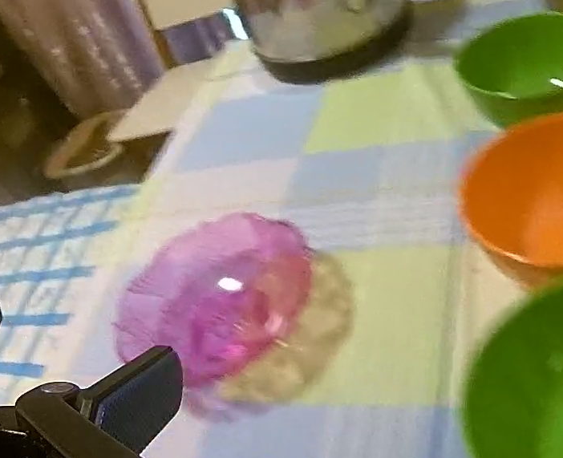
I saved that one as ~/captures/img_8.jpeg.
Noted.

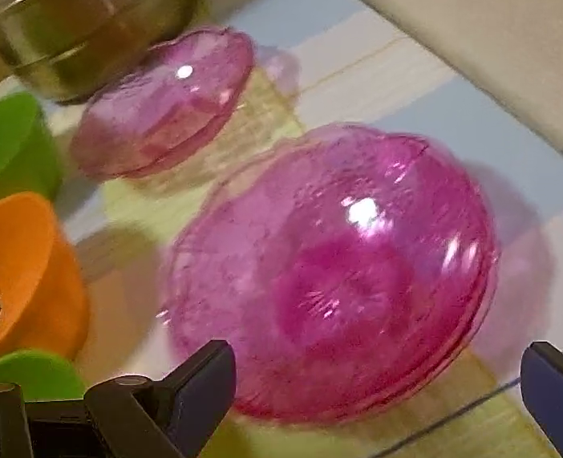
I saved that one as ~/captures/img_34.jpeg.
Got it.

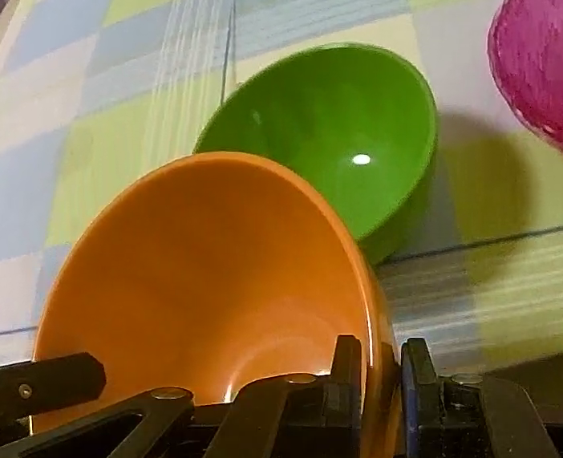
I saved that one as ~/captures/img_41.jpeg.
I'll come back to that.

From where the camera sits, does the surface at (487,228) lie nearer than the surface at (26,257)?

yes

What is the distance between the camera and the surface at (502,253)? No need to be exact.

13 in

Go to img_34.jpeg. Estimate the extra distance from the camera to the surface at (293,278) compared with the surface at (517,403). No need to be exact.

4 in

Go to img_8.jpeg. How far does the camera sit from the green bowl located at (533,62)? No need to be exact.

21 in

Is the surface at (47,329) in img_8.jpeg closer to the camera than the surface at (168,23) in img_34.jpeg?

no

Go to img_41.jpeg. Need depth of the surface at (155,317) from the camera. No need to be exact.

8 in

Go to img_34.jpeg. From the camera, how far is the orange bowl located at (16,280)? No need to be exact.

17 in

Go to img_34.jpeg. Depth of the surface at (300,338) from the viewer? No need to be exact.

13 in

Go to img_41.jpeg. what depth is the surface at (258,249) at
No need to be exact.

8 in

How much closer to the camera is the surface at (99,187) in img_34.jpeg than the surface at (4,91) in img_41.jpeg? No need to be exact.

7 in

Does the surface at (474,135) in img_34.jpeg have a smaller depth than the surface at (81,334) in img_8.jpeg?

yes

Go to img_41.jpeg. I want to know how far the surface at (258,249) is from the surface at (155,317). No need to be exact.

2 in

